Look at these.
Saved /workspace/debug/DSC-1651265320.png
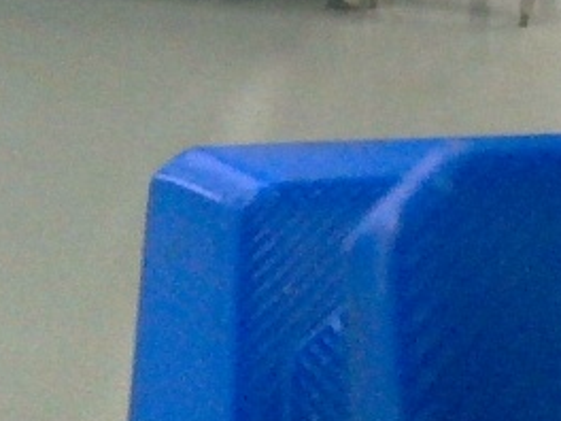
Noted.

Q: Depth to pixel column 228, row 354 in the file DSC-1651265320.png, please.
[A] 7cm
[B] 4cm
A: [A]
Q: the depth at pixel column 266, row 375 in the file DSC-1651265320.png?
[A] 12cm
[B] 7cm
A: [B]
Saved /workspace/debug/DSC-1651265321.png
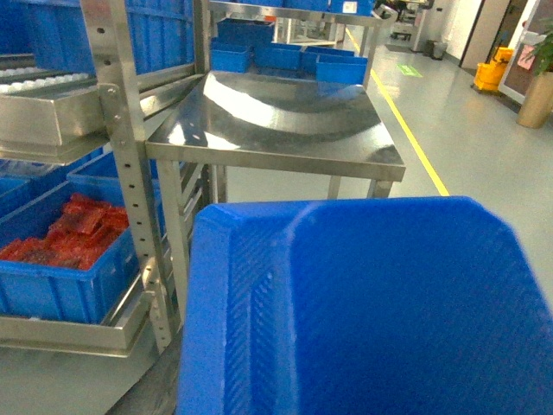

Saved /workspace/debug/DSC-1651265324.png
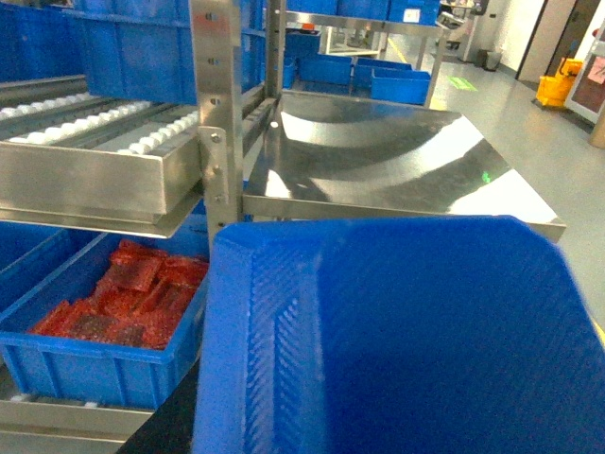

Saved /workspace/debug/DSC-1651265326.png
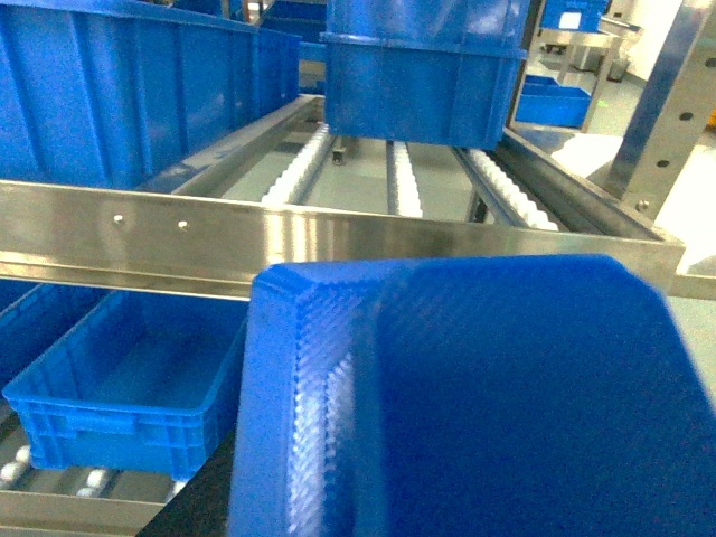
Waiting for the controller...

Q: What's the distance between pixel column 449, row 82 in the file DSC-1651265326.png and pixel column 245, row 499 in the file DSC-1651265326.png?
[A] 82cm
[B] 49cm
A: [A]
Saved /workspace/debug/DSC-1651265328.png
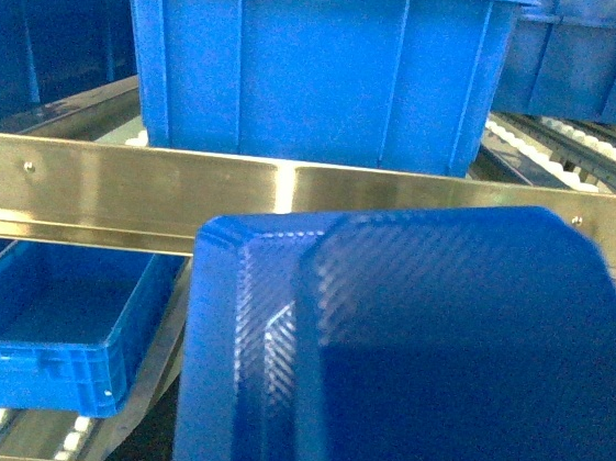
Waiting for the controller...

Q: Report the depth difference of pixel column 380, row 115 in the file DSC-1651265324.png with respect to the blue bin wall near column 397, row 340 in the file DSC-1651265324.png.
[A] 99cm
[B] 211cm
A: [A]
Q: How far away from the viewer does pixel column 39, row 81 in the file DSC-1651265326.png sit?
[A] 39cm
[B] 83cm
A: [A]
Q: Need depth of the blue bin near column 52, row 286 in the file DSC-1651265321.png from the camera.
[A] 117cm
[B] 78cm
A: [B]
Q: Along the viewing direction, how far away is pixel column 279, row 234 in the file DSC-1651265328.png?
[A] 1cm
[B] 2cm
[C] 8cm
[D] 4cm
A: [C]
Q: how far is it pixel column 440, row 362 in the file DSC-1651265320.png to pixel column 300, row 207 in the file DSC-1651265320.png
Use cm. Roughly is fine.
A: 2cm
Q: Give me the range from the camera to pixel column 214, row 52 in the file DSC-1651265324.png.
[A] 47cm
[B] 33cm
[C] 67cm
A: [A]
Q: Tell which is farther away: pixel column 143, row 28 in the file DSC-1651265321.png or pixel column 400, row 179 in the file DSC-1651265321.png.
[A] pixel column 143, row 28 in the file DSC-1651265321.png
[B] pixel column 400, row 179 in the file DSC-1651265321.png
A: [A]
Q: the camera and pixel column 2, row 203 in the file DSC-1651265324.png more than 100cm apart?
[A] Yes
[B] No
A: [B]
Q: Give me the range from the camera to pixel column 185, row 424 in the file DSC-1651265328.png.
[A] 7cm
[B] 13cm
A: [A]
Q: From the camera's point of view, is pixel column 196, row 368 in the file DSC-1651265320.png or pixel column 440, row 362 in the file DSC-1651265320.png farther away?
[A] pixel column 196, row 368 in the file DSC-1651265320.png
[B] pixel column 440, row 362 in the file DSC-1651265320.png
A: [A]
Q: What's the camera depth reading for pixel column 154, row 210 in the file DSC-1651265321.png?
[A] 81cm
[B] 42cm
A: [A]
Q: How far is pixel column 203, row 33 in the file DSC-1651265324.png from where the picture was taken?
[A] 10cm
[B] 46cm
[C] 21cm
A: [B]
